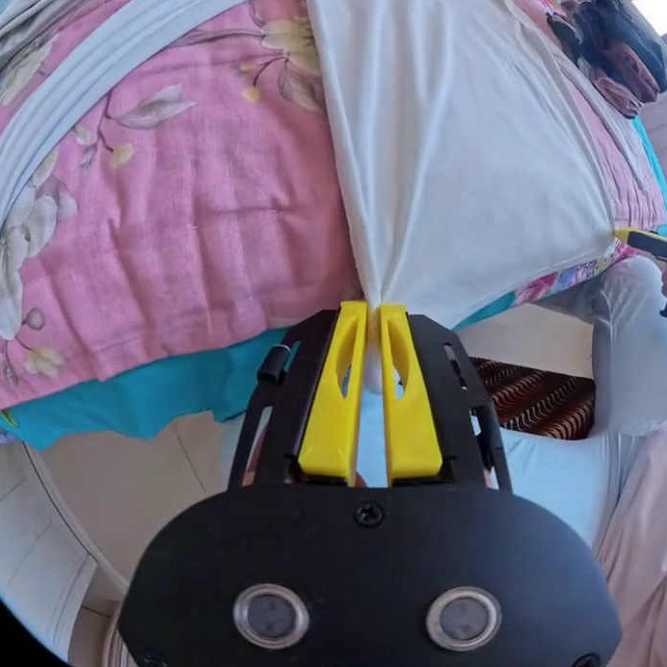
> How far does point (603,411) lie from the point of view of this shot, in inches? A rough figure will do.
12 in.
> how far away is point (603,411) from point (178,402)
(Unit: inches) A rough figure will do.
23 in.
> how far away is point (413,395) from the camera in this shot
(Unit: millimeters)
78 mm.
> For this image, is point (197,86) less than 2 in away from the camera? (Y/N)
N.
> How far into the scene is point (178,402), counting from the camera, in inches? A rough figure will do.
8 in.
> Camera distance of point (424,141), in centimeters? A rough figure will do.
16 cm.
